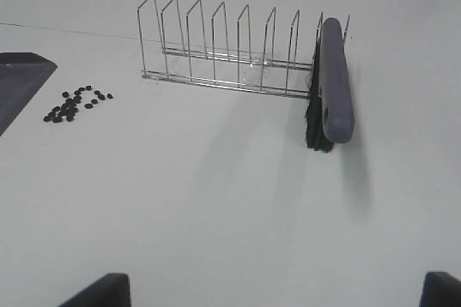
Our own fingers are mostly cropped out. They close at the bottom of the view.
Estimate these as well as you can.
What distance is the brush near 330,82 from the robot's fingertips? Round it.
approx 0.34 m
